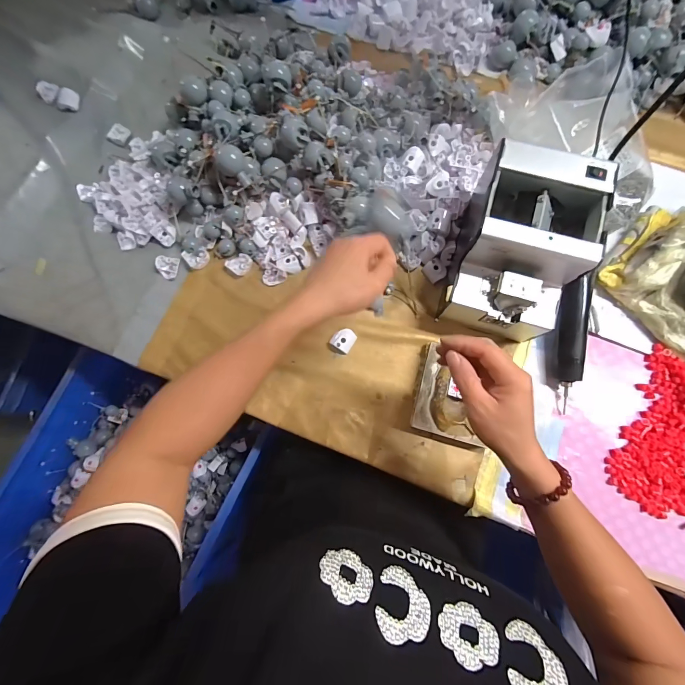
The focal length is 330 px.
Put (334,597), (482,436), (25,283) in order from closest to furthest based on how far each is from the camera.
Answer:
(334,597) → (482,436) → (25,283)

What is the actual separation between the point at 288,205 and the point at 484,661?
51.1cm

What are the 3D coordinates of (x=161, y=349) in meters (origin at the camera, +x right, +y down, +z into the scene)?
(-0.258, 0.010, 0.475)

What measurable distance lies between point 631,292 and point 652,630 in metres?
0.38

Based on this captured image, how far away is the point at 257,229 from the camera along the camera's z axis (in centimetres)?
48.6

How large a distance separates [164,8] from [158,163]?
1.439ft

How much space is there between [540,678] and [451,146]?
58.3cm

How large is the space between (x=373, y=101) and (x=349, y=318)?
1.112ft

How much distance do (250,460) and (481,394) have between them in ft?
1.49

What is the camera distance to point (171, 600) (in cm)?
19.2

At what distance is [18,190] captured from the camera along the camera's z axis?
570 millimetres

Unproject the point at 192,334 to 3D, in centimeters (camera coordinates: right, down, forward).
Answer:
(-22.1, -1.2, 49.0)

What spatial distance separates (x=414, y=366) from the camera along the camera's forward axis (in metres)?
0.47

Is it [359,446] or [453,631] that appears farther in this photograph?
[359,446]

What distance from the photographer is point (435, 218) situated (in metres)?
0.47

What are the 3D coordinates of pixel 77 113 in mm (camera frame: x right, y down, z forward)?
(-479, -414, 601)

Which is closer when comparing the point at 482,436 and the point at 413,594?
the point at 413,594

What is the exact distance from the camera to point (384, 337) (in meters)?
0.48

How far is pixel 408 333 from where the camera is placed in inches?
18.79

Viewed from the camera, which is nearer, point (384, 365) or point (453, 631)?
point (453, 631)

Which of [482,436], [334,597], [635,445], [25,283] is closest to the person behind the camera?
[334,597]

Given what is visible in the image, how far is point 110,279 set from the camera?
51.1 cm

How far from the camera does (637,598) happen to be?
0.872 feet
